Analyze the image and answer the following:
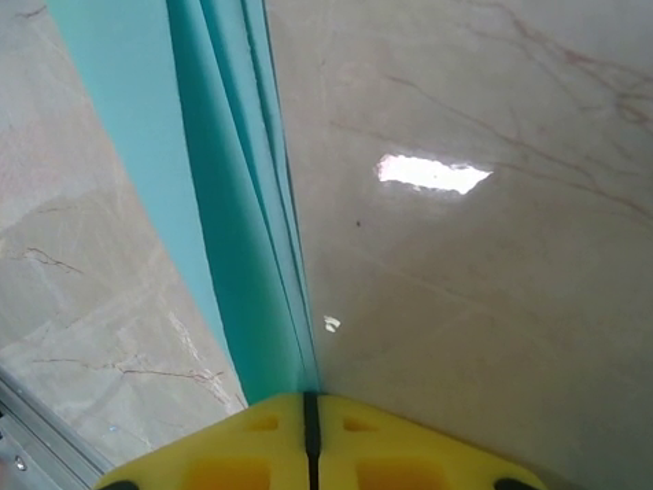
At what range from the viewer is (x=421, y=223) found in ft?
0.21

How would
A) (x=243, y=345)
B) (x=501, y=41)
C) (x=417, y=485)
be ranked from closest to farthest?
(x=501, y=41), (x=417, y=485), (x=243, y=345)

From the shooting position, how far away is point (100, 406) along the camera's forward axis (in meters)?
0.18

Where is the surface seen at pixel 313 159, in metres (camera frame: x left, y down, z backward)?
(0.002, -0.011, -0.069)

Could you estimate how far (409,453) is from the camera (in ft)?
0.23

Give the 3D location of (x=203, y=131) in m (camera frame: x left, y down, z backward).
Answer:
(0.018, -0.017, -0.077)

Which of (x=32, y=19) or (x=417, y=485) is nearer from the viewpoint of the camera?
(x=417, y=485)

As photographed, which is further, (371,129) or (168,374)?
(168,374)

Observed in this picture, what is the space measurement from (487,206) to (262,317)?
1.77 inches

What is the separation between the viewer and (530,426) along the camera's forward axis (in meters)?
0.07

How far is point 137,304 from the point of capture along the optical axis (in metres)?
0.12

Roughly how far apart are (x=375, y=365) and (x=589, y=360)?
3.0 centimetres

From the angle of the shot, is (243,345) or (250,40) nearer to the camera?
(250,40)

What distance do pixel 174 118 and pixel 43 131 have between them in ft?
0.17

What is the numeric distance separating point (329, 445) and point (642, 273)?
0.140ft

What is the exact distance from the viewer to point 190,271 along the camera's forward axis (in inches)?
3.95

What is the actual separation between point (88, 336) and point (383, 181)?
0.407 feet

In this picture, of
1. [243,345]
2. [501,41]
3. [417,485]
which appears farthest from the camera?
[243,345]

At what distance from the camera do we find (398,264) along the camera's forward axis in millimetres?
68

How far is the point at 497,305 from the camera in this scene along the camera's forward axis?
0.202ft

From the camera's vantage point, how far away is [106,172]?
0.10 metres

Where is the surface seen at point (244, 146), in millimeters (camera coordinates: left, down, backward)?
(11, -14, -74)

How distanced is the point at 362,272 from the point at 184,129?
3.4cm
